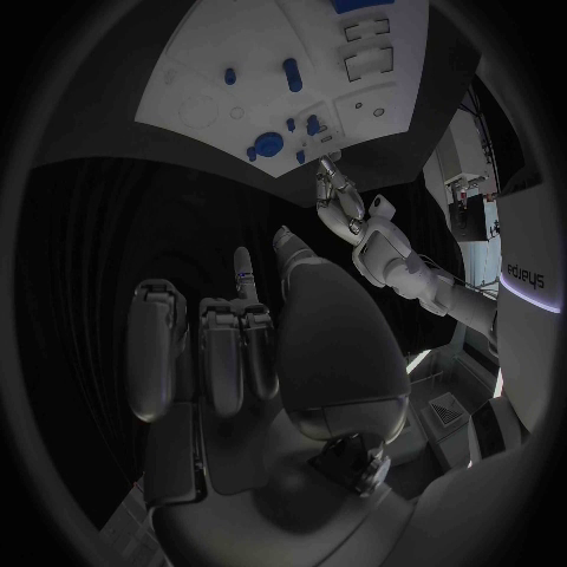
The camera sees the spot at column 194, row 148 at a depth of 25.0 centimetres.
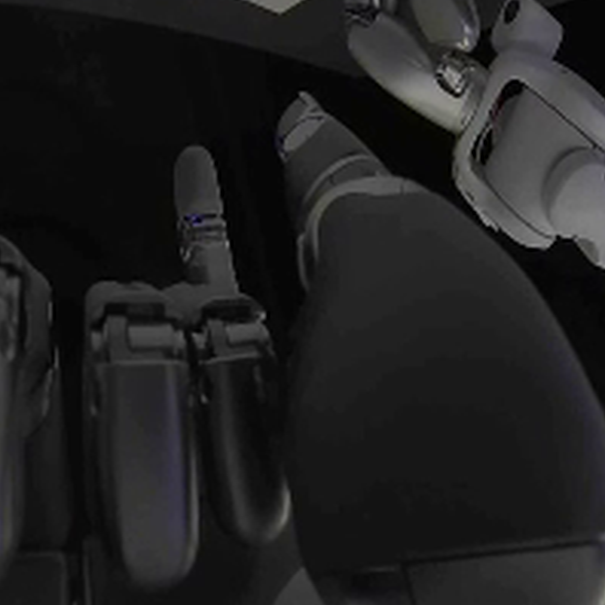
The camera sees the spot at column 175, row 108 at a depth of 72.5 centimetres.
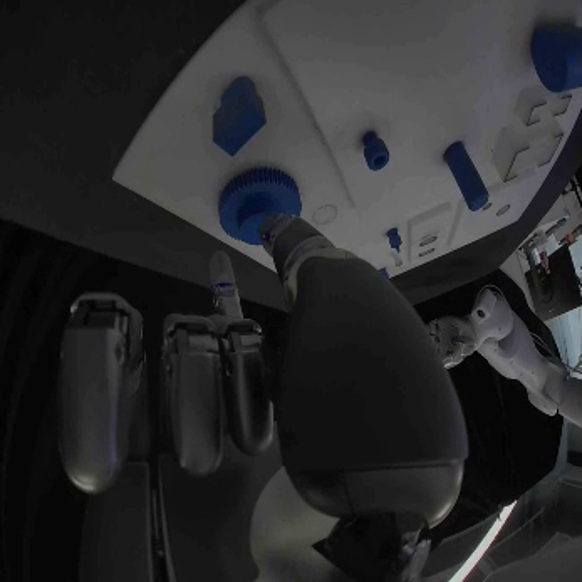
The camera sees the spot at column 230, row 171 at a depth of 13.4 centimetres.
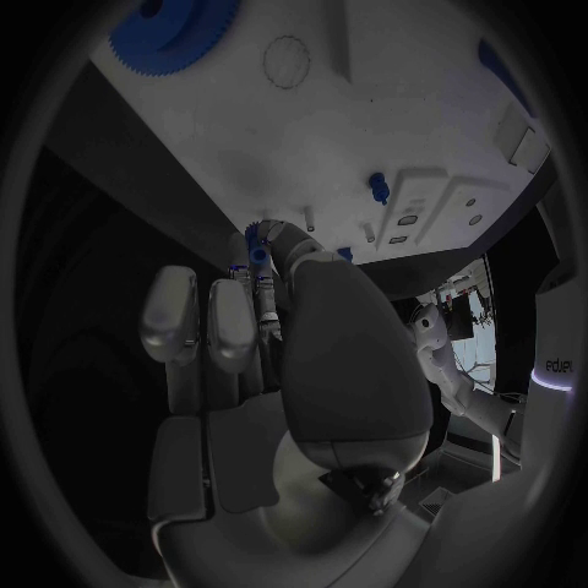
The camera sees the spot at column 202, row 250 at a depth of 20.9 centimetres.
